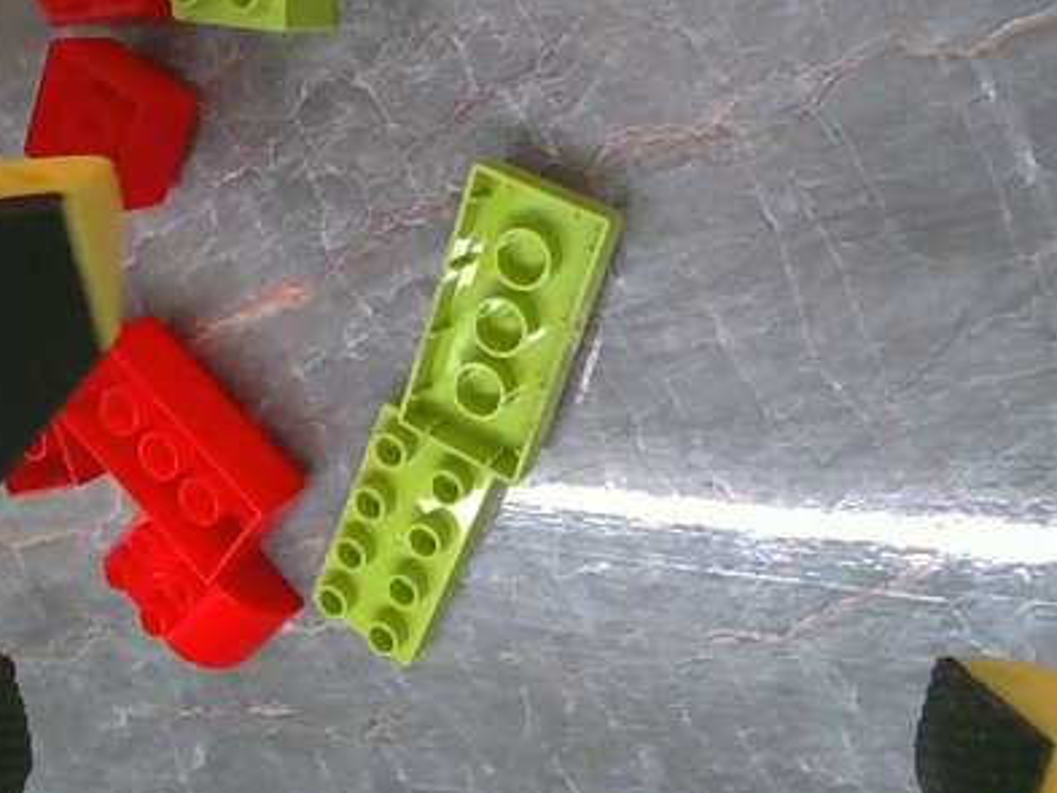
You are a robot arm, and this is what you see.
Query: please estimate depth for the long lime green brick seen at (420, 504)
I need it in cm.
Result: In camera coordinates, the long lime green brick seen at (420, 504) has a depth of 24.9 centimeters.
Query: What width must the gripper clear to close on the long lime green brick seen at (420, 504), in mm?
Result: Width-wise, the long lime green brick seen at (420, 504) comes in at 30 millimeters.
